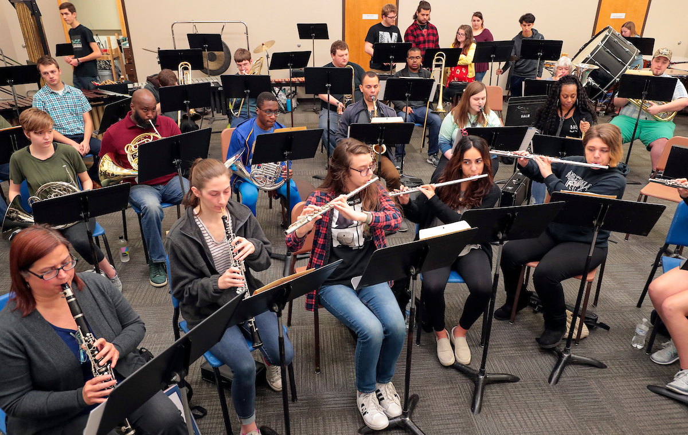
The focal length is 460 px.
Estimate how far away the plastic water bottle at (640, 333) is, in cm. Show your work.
Endpoints: (646, 318), (635, 347)
True span ≈ 19.7 cm
Apparent span = sqrt((646 - 635)^2 + (347 - 318)^2) = 31 px
Distance from the camera = focal length * true span / apparent span = 460 * 19.7 / 31 = 292.3 cm
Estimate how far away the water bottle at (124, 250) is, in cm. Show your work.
Endpoints: (121, 236), (125, 262)
True span ≈ 22.5 cm
Apparent span = sqrt((125 - 121)^2 + (262 - 236)^2) = 26 px
Distance from the camera = focal length * true span / apparent span = 460 * 22.5 / 26 = 398.1 cm
